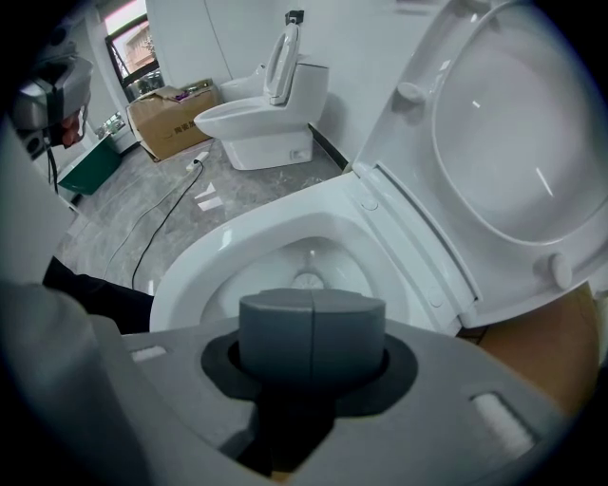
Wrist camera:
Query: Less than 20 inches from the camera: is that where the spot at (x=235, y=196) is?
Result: no
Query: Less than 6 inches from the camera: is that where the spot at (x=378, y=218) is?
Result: no
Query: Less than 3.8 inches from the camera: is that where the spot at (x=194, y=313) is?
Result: no
